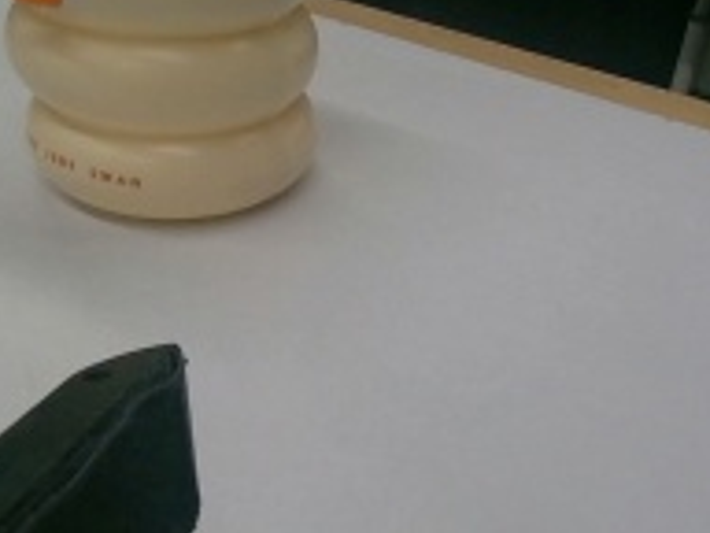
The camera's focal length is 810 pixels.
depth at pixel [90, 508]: 2.9in
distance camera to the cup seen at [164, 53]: 10.2in
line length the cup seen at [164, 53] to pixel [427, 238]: 4.2in
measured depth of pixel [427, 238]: 11.7in
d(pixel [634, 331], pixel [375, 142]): 6.1in
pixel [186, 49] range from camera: 10.3in
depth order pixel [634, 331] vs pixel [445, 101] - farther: pixel [445, 101]
